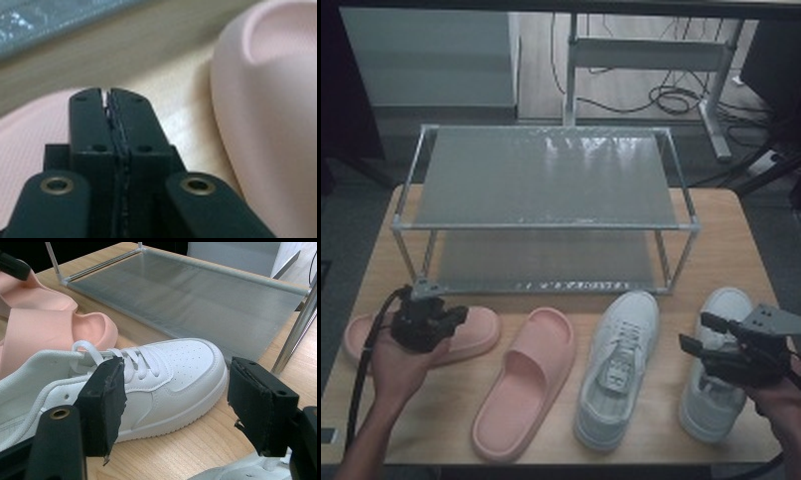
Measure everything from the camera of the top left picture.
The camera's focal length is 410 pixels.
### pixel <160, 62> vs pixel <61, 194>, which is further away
pixel <160, 62>

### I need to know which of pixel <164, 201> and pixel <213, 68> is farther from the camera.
pixel <213, 68>

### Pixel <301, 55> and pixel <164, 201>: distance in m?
0.125

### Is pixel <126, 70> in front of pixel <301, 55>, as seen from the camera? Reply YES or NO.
NO.

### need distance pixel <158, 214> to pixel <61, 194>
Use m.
0.021

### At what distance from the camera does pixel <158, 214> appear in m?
0.081

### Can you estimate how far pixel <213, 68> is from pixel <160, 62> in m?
0.031

